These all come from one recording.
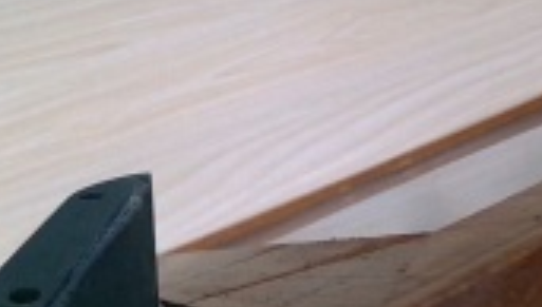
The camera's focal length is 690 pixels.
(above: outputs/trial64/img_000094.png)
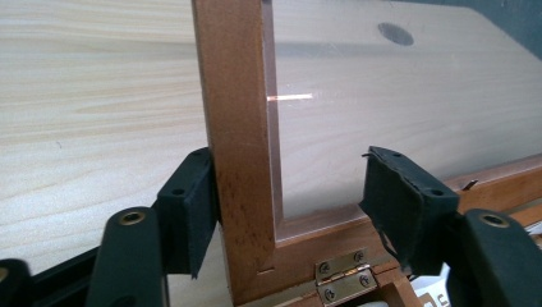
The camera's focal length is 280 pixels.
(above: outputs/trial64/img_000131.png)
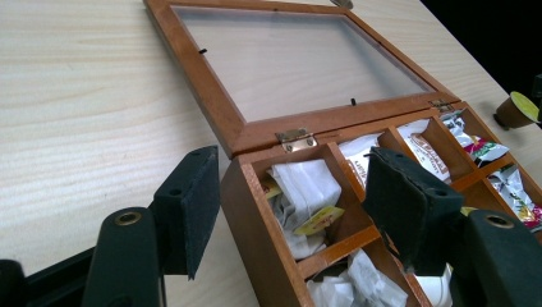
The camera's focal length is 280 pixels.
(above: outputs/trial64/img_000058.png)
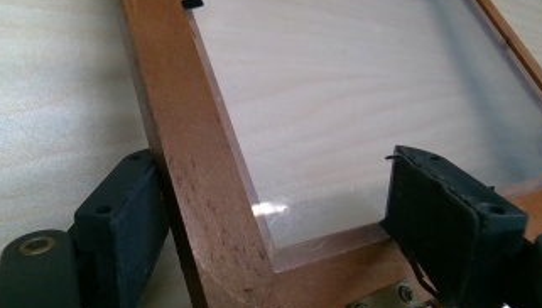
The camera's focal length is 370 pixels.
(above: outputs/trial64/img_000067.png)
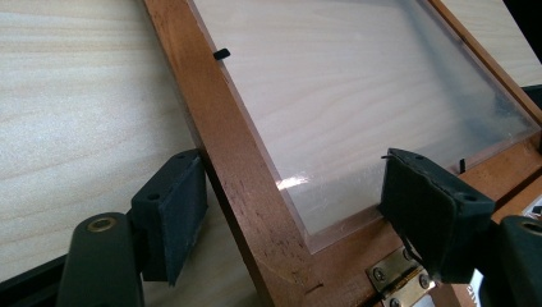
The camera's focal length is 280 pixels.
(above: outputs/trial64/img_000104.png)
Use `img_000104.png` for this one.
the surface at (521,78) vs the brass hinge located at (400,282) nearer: The brass hinge located at (400,282).
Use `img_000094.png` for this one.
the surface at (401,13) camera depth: 45.6 cm.
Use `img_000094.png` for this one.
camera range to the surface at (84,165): 34.6 cm.
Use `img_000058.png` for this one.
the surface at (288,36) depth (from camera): 31.5 cm.
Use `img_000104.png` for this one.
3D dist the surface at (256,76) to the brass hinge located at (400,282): 11.7 cm.
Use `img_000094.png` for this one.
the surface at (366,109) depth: 38.3 cm.
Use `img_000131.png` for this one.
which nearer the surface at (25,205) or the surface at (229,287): The surface at (229,287).
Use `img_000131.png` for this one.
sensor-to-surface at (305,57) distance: 27.4 cm.
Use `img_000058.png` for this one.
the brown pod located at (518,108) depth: 37.1 cm.
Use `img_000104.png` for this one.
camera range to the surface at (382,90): 20.3 cm.
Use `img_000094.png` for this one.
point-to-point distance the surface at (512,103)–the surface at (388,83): 7.2 cm.
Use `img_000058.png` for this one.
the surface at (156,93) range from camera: 21.1 cm.
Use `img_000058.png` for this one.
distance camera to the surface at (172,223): 7.0 cm.
